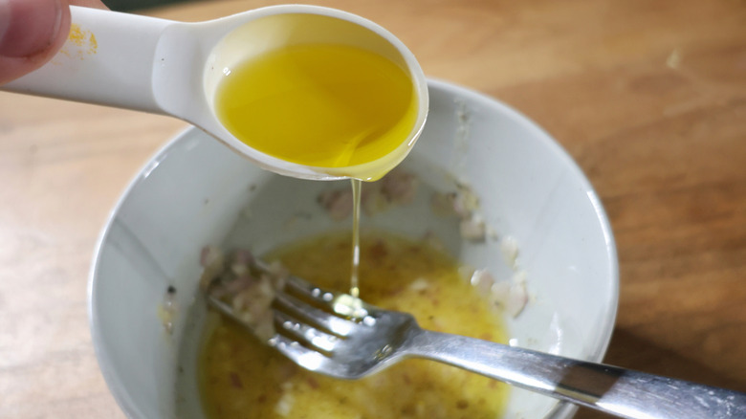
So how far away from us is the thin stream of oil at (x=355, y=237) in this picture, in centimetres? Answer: 21.1 cm or so.
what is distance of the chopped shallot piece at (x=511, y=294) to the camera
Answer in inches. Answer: About 8.3 in from the camera.
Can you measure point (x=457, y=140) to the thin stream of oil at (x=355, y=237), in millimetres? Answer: Estimated: 32 mm.
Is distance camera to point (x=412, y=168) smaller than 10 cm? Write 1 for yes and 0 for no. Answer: 0
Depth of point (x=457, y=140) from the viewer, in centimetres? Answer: Approximately 21.2 cm.
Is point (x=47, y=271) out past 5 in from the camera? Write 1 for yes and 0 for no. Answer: 1
